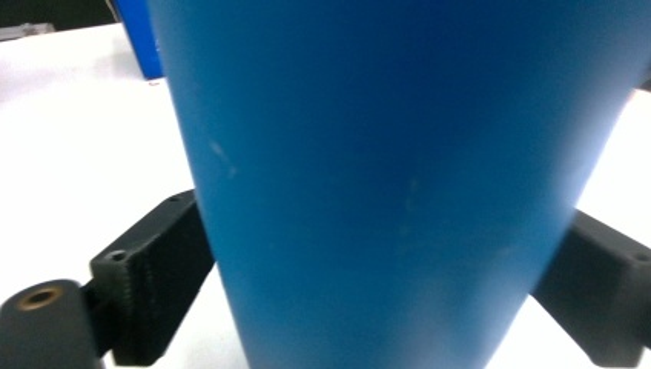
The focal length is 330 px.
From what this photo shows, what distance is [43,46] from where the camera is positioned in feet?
1.287

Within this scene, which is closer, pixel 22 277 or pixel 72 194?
pixel 22 277

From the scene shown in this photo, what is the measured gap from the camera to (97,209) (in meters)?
0.191

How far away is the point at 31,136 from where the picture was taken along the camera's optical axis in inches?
9.76

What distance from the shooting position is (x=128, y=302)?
0.198 feet

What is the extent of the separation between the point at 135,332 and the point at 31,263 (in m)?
0.149

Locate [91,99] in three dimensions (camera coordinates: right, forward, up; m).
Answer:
(-0.207, 0.293, 0.075)

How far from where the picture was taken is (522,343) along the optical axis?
0.447ft

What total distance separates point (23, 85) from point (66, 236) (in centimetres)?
23.4

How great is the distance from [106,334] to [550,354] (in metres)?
0.155

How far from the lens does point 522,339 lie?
138mm

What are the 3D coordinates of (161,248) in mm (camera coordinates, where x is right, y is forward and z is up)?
(-33, 68, -13)

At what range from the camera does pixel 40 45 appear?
1.297 feet

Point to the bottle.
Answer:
[383,154]

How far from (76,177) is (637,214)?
1.122 ft

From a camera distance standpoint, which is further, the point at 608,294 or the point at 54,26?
the point at 54,26

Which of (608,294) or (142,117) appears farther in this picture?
(142,117)

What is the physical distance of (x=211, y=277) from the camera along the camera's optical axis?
0.521 feet
